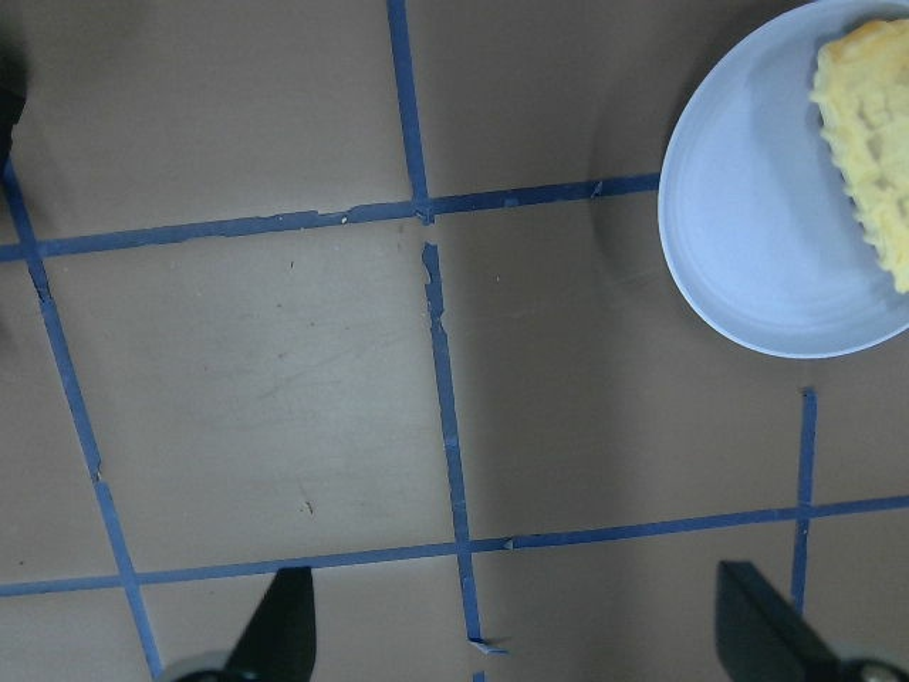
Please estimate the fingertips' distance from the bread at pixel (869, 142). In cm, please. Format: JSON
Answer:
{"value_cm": 32.4}
